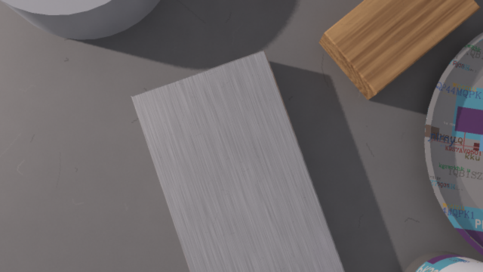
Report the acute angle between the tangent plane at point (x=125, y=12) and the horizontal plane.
90 deg
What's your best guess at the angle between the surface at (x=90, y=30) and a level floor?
90 deg
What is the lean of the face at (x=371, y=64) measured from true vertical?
90 deg
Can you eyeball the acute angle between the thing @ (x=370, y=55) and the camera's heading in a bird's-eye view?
53 deg
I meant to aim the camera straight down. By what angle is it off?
5 deg
